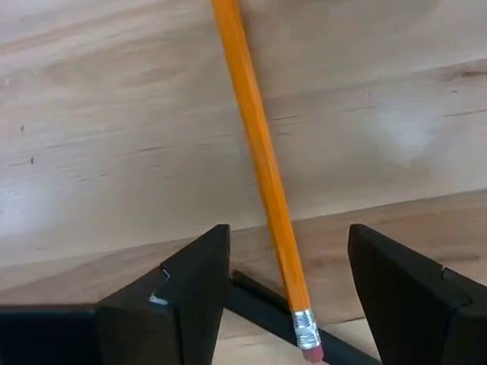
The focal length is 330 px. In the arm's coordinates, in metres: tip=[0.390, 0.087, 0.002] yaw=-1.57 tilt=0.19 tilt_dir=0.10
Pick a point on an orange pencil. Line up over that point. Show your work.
Orange pencil: at (255, 131)
Where the gripper would land: (295, 238)
Offset right in the image ≈ -0.014 m
Offset up in the image ≈ 0.037 m
Image right, in the arm's axes = (cos(yaw), sin(yaw)) = (cos(-1.57), sin(-1.57)) = (0.001, -1.000)
Image up, in the arm's axes = (-sin(yaw), cos(yaw)) = (1.000, 0.001)
Move = offset right × image right + offset up × image up = -0.014 × (0.001, -1.000) + 0.037 × (1.000, 0.001) = (0.037, 0.014) m
New position = tip + move = (0.390, 0.087) + (0.037, 0.014) = (0.427, 0.101) m
Length of the move = √(0.037² + 0.014²) = 0.040 m
Already lined up (within 0.02 m)? 0.040 ≥ 0.02, so no
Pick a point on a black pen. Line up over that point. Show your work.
Black pen: at (259, 302)
Where the gripper would land: (295, 238)
Offset right in the image ≈ -0.013 m
Offset up in the image ≈ -0.026 m
Image right, in the arm's axes = (cos(yaw), sin(yaw)) = (cos(-1.57), sin(-1.57)) = (0.001, -1.000)
Image up, in the arm's axes = (-sin(yaw), cos(yaw)) = (1.000, 0.001)
Move = offset right × image right + offset up × image up = -0.013 × (0.001, -1.000) + (-0.026) × (1.000, 0.001) = (-0.026, 0.013) m
New position = tip + move = (0.390, 0.087) + (-0.026, 0.013) = (0.364, 0.100) m
Length of the move = √((-0.026)² + 0.013²) = 0.029 m
Already lined up (within 0.02 m)? 0.029 ≥ 0.02, so no
